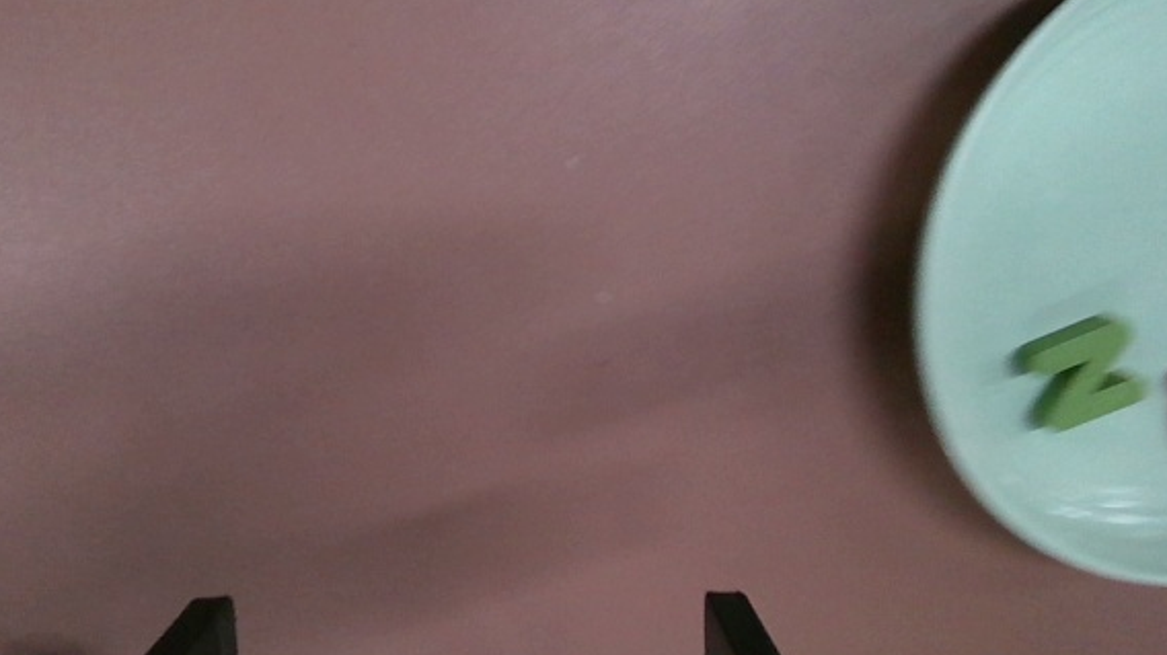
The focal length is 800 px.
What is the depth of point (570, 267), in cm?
24.3
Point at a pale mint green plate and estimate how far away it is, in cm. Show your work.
Location: (1048, 233)
Opposite edges: (1045, 21), (1045, 551)
Apparent span = 551 - 21 = 530 px
Physical span ~ 15.6 cm
Distance from the camera = focal length * physical span / apparent span = 800 * 15.6 / 530 = 23.5 cm
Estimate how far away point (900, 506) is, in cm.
26.5
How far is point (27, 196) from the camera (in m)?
0.23
